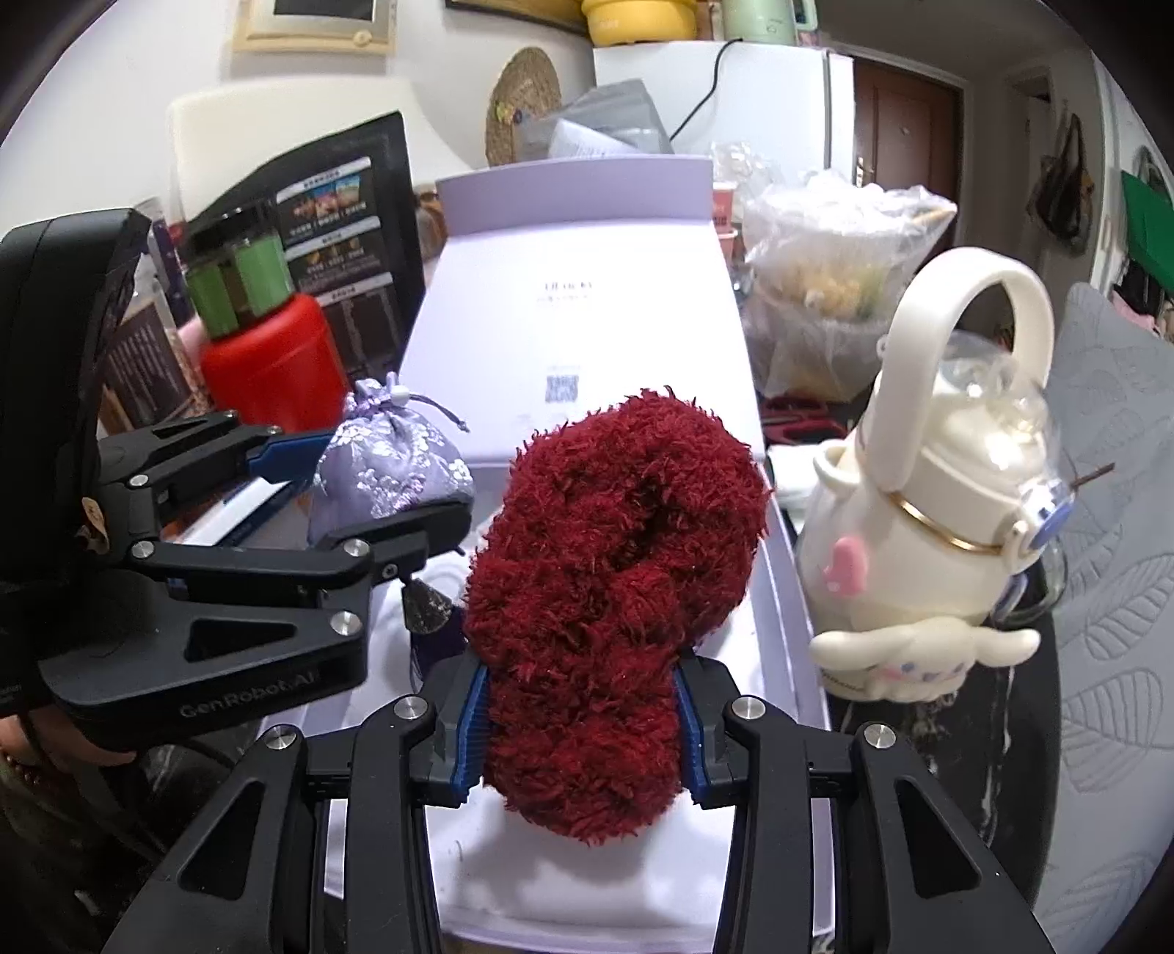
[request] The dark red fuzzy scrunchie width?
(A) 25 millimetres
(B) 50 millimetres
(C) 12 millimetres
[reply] B
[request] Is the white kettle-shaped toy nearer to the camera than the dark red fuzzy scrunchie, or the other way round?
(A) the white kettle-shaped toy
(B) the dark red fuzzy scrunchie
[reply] B
